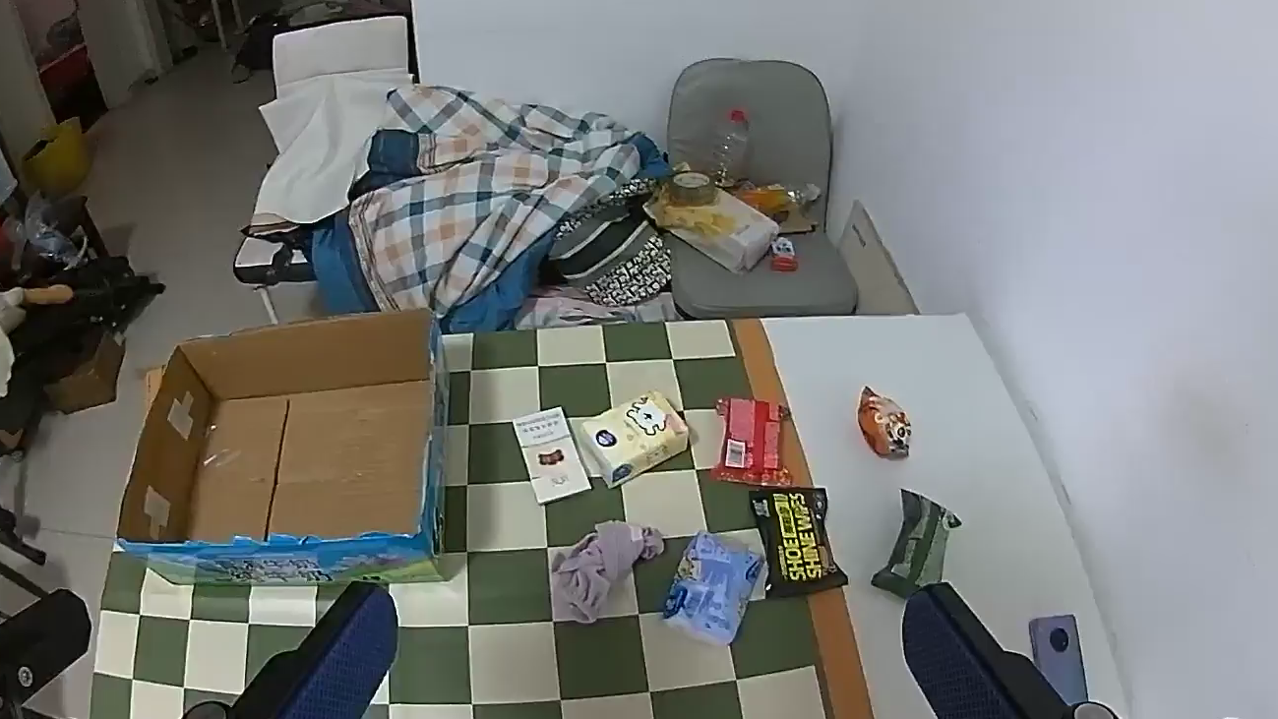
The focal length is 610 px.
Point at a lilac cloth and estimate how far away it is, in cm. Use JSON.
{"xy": [602, 560], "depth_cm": 52.9}
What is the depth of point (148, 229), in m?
1.89
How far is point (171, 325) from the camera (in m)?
1.60
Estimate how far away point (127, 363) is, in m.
1.50
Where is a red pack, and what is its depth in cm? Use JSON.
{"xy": [750, 449], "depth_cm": 62.9}
